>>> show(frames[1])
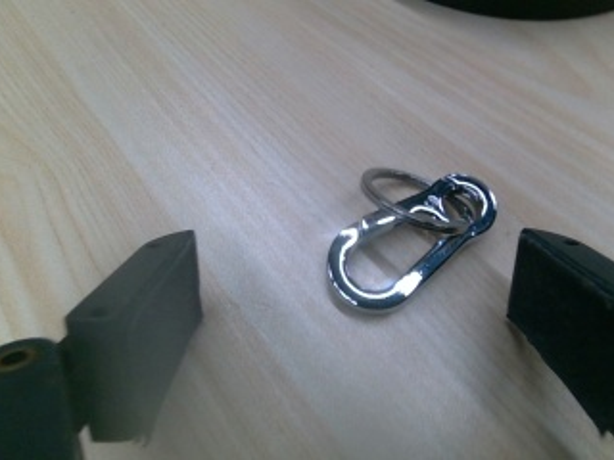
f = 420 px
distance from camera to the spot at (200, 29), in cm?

15.7 centimeters

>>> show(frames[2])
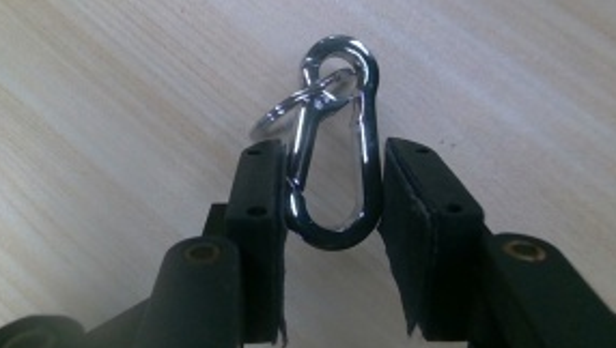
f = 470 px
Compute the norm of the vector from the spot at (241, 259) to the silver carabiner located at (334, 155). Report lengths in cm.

4.8 centimeters

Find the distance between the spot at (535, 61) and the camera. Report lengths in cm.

12.8 centimeters

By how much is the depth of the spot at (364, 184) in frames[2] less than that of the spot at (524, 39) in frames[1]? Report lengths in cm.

4.5 centimeters

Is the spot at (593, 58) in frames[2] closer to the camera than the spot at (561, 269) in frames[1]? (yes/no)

no

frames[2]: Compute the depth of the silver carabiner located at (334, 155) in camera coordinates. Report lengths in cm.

11.8 centimeters

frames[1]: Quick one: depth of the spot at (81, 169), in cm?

12.6 centimeters

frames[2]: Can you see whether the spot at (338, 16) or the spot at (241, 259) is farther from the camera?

the spot at (338, 16)

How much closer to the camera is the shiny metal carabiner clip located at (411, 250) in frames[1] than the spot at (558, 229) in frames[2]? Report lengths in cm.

2.3 centimeters

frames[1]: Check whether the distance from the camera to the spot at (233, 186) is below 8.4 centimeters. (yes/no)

no

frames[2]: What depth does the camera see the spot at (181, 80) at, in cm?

13.2 centimeters

